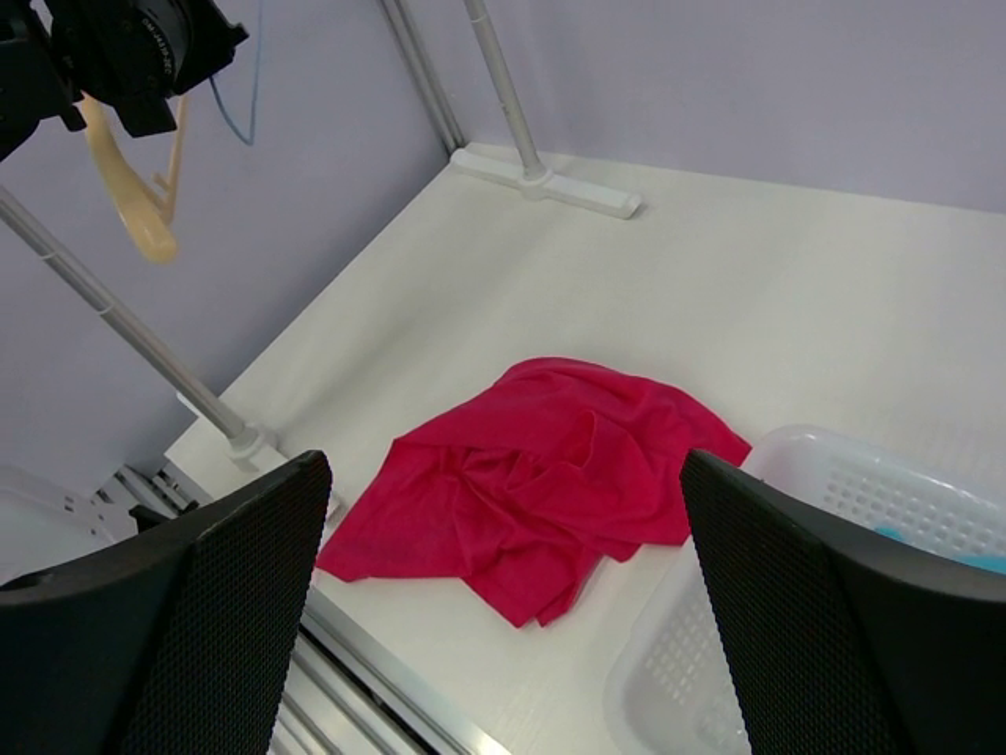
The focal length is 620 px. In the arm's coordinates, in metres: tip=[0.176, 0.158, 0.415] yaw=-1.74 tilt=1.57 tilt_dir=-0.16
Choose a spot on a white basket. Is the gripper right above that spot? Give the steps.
White basket: at (668, 692)
Going straight down, the gripper lands at: (684, 749)
Gap right in the picture ≈ -0.001 m
Gap up in the picture ≈ 0.027 m
Picture right, in the arm's axes = (cos(yaw), sin(yaw)) = (cos(-1.74), sin(-1.74)) = (-0.168, -0.986)
Picture up, in the arm's axes = (-sin(yaw), cos(yaw)) = (0.986, -0.168)
Move = gap right * picture right + gap up * picture up = -0.001 * (-0.168, -0.986) + 0.027 * (0.986, -0.168) = (0.027, -0.004) m
Goal = tip + move = (0.176, 0.158) + (0.027, -0.004) = (0.203, 0.154) m
Length of the move = sqrt(0.027^2 + (-0.004)^2) = 0.027 m
Lined up (within 0.02 m)? 0.027 >= 0.02, so no
